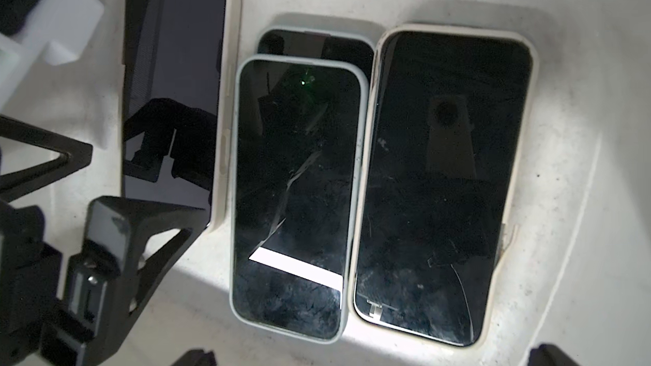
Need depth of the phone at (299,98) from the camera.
roughly 19.2 cm
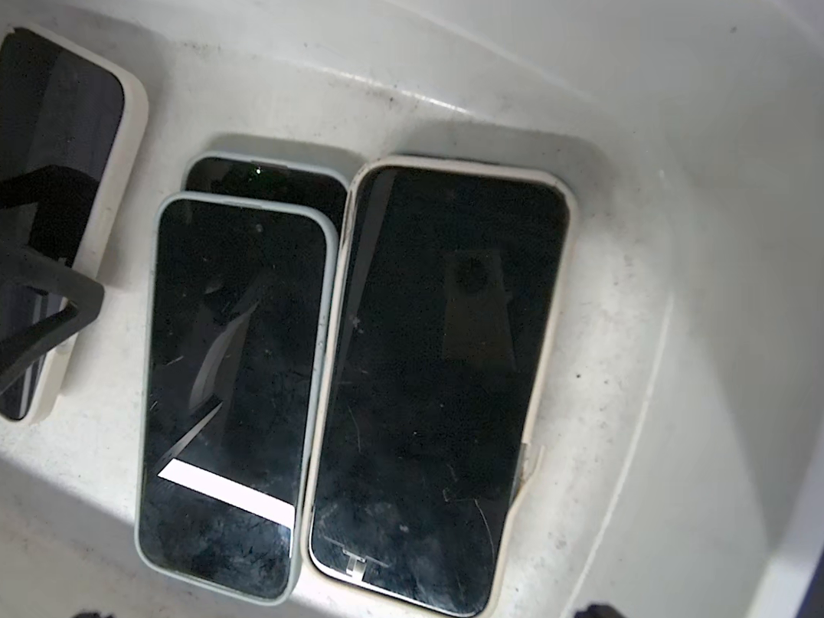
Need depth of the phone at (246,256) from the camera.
roughly 20.2 cm
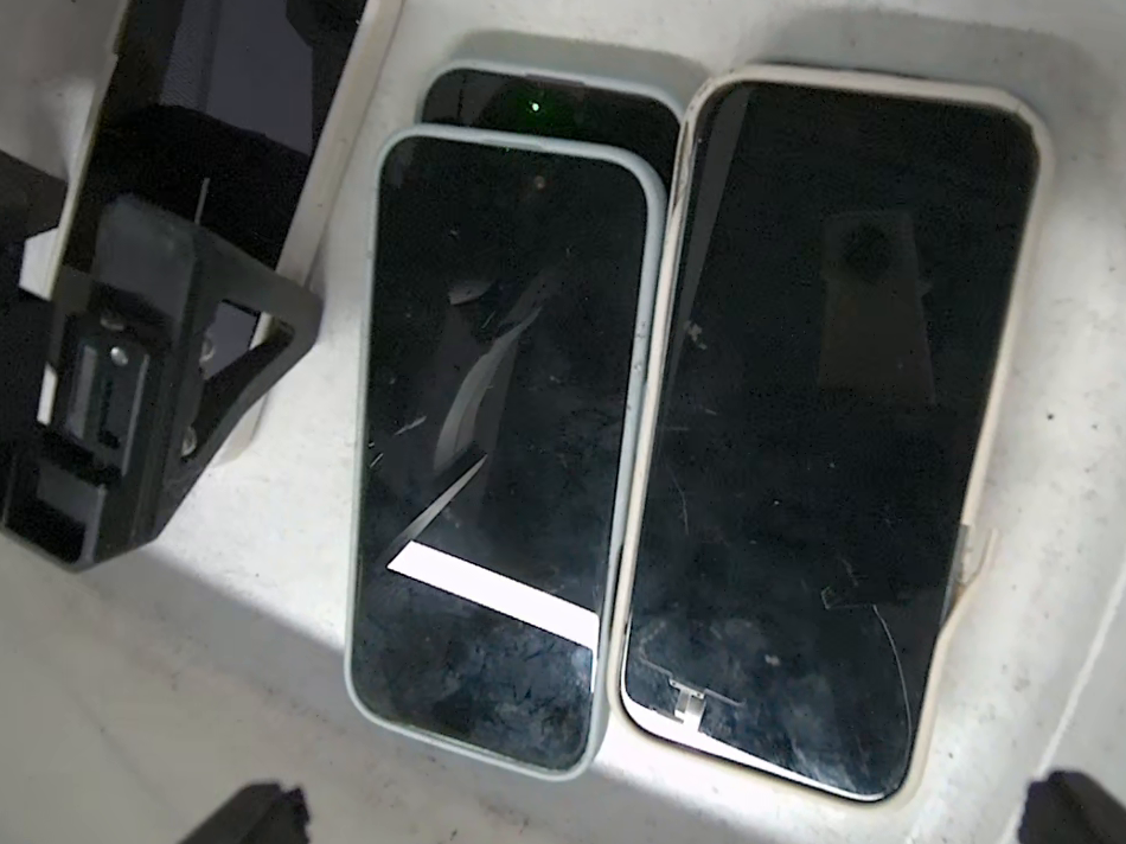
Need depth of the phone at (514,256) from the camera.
roughly 19.8 cm
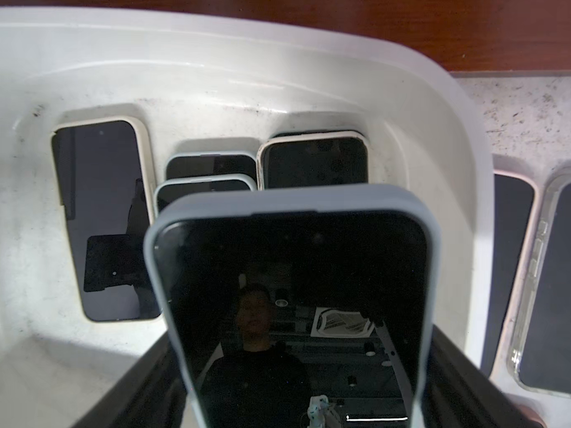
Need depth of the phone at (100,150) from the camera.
roughly 21.5 cm
